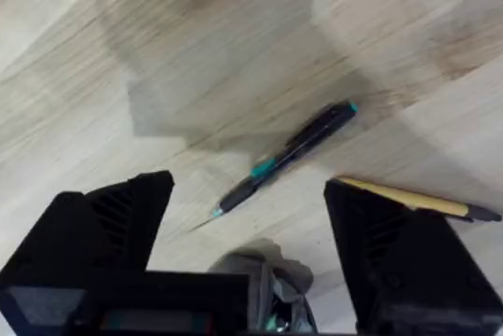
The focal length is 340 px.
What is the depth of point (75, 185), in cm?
27.3
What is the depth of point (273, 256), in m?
0.316
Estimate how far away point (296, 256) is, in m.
0.317
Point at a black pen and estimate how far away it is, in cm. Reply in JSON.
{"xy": [337, 113], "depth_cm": 23.1}
